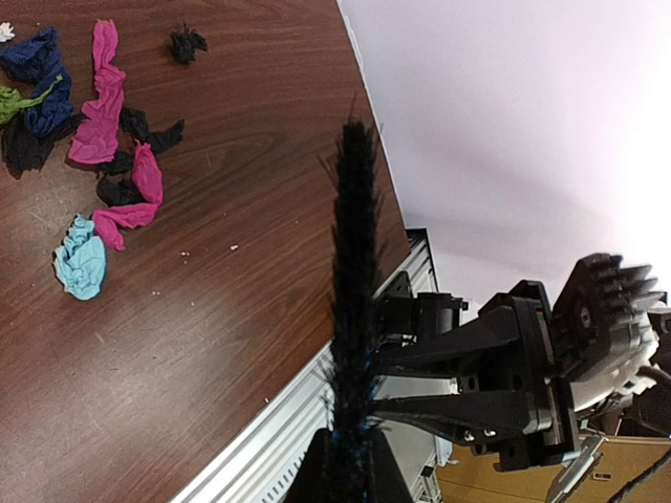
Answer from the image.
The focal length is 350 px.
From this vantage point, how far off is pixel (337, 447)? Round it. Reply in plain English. The z-distance from the camera to pixel (337, 447) is 8 cm.
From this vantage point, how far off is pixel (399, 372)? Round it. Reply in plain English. The z-distance from the camera to pixel (399, 372) is 18 cm.
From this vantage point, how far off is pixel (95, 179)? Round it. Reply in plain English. The z-distance from the camera to pixel (95, 179) is 24 cm.
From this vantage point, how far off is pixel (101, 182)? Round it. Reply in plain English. The z-distance from the camera to pixel (101, 182) is 24 cm.
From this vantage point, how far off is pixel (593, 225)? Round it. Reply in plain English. The z-distance from the camera to pixel (593, 225) is 53 cm.
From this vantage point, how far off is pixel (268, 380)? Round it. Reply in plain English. The z-distance from the camera to pixel (268, 380) is 40 cm.
